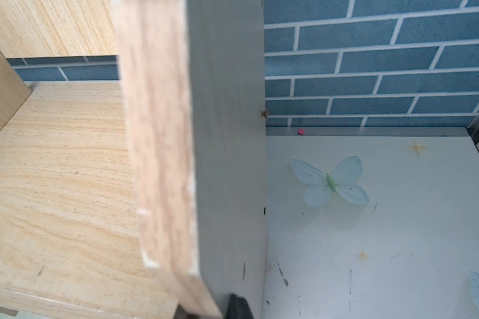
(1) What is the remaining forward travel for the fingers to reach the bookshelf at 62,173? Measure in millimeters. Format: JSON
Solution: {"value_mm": 94}
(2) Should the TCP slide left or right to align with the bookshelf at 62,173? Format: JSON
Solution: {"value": "left"}
